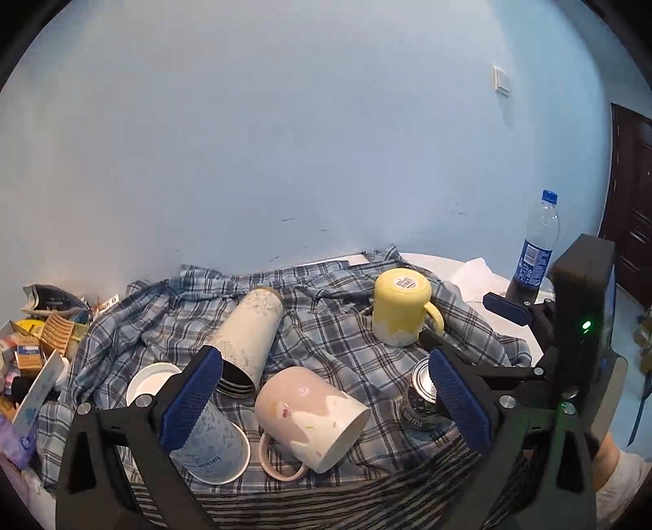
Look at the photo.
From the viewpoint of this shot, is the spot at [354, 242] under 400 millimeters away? No.
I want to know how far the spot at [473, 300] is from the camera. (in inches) I'd say 17.1 inches.
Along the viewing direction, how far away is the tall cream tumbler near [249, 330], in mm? Its depth is about 296 millimeters.
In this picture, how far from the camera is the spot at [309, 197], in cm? Estimated at 51.4 centimeters.
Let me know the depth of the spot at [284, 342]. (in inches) It's about 14.7 inches away.
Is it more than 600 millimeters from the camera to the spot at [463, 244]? Yes.
